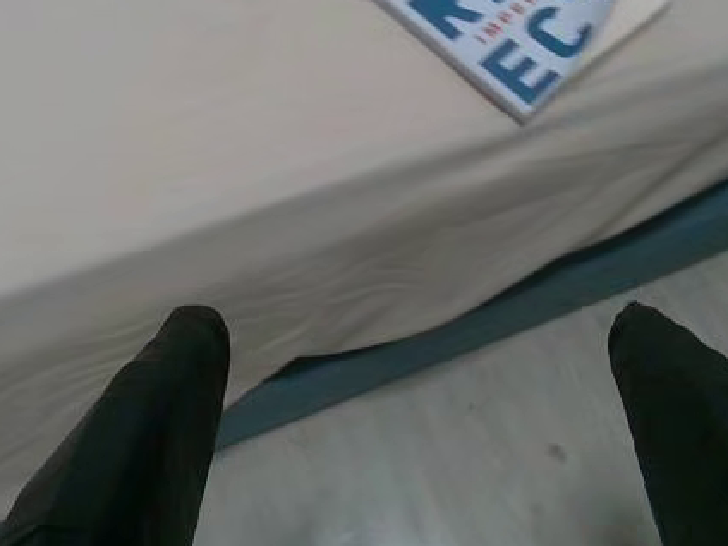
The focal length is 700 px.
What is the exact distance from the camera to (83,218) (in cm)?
36.9

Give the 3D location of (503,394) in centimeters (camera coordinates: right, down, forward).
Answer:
(15.4, 13.2, 77.3)

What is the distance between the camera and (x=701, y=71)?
42.0cm

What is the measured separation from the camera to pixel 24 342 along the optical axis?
37.5 cm

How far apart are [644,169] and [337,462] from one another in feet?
1.446

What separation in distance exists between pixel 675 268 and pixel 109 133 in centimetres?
67.7

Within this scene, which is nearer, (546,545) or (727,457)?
(727,457)

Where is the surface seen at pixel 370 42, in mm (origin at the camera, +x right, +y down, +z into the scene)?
(3, -142, 417)

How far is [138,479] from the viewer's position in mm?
68

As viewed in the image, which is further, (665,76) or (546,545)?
(546,545)

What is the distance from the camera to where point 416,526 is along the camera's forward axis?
2.335ft

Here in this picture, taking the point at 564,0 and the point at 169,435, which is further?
the point at 564,0

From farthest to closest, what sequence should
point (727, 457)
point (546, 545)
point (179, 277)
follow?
1. point (546, 545)
2. point (179, 277)
3. point (727, 457)

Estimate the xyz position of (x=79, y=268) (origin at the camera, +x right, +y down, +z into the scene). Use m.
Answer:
(-0.148, -0.003, 0.362)

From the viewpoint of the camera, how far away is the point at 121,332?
0.395 metres

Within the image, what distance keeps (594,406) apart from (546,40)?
19.48 inches

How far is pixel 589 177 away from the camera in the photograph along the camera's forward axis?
1.429 ft

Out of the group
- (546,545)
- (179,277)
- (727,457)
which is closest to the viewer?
(727,457)

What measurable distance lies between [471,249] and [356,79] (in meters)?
0.134

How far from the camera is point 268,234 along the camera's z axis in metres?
0.393

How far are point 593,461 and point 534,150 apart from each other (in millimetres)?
463

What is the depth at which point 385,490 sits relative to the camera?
726 mm

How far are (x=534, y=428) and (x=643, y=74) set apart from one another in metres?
0.452
